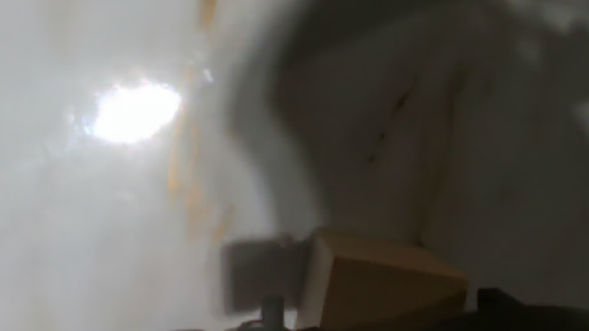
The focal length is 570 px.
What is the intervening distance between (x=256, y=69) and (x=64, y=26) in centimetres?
7.8

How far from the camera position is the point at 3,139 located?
231 mm

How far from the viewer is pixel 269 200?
24.5 cm

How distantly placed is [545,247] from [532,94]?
6.8cm

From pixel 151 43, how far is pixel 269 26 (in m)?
0.049

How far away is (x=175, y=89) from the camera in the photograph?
0.237 meters

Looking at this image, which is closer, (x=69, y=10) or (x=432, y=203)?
(x=69, y=10)

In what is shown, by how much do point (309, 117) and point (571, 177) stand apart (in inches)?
4.71

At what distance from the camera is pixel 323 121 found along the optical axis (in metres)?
0.244

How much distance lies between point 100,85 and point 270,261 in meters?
0.102

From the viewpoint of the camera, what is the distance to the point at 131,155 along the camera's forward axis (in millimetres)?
237

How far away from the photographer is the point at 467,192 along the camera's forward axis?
0.253 meters

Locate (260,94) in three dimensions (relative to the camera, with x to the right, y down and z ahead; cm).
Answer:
(-1.4, -3.0, 24.1)

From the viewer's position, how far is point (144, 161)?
23.8cm

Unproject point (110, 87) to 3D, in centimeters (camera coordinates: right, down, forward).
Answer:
(-7.5, -3.2, 23.4)

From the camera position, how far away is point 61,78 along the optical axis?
0.759 feet

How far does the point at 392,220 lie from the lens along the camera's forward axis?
9.88 inches

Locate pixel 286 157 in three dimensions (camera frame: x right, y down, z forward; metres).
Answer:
(-0.004, -0.004, 0.244)

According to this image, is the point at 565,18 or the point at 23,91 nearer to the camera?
the point at 23,91

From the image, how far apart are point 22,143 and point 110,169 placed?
1.41 inches
